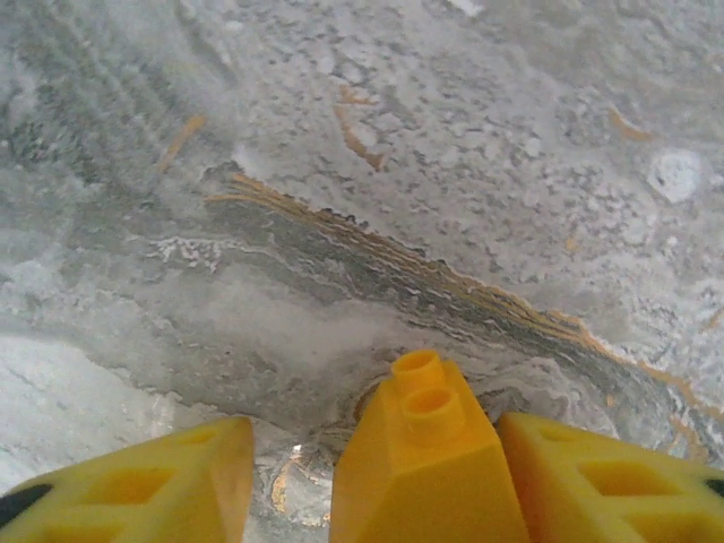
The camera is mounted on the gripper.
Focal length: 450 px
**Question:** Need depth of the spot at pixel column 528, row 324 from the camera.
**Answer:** around 0.091m

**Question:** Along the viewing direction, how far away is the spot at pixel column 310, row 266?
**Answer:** around 0.088m

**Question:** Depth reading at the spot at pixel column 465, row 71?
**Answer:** around 0.082m

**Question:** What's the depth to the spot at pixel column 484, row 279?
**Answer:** around 0.089m

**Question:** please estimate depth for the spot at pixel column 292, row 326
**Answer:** around 0.090m

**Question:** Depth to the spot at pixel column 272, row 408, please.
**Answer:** around 0.093m

